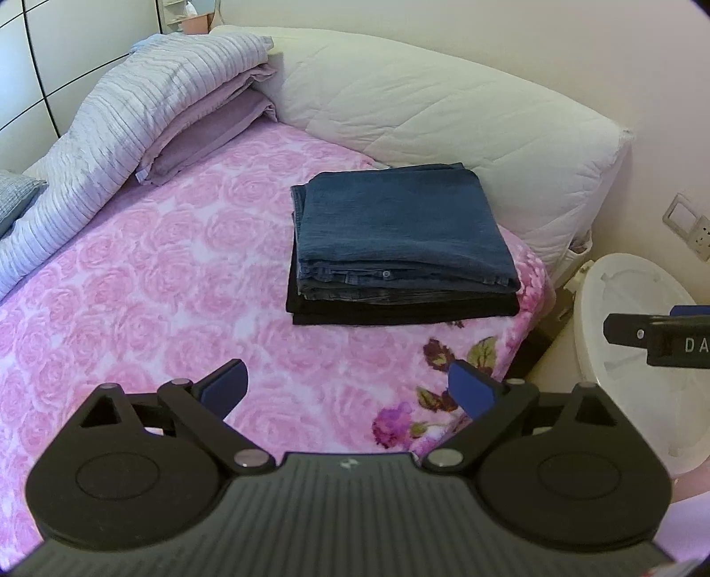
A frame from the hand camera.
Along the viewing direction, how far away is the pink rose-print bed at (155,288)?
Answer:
Approx. 20.4 in.
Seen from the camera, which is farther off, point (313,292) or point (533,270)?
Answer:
Point (533,270).
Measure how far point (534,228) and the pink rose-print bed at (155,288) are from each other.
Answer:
Approx. 27.9 in.
